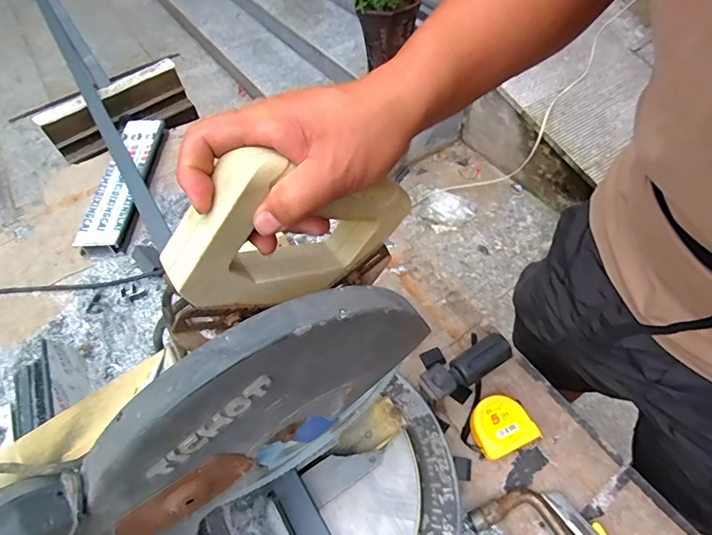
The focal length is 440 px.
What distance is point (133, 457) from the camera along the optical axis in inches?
9.28

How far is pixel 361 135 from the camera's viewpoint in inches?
10.73

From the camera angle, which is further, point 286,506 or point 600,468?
point 600,468

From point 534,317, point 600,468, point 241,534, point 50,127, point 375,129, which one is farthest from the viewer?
point 50,127

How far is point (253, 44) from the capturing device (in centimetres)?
237.8

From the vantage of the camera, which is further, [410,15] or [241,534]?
[410,15]

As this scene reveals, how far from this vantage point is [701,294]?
0.385 meters

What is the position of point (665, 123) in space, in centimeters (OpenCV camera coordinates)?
(19.6, -9.1, 28.0)

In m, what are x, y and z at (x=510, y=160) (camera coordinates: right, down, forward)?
(0.648, -0.451, 1.858)

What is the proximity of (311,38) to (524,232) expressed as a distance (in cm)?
135.7

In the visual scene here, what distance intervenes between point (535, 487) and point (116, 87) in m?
1.076

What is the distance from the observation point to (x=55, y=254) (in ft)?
2.501

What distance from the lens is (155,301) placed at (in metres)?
0.711

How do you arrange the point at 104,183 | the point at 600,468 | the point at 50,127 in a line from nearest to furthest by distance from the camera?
the point at 600,468 < the point at 104,183 < the point at 50,127

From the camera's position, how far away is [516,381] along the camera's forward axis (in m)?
0.589

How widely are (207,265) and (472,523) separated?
413 millimetres

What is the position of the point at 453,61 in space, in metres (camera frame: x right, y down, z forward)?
(0.065, -0.138, 0.297)

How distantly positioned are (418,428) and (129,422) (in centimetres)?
36.0

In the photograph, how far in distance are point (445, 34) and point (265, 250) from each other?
19.1 cm

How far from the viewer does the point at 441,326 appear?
63.8 cm

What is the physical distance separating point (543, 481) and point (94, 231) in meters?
0.775

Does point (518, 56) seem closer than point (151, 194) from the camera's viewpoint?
Yes

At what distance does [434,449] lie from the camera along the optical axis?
50.1cm
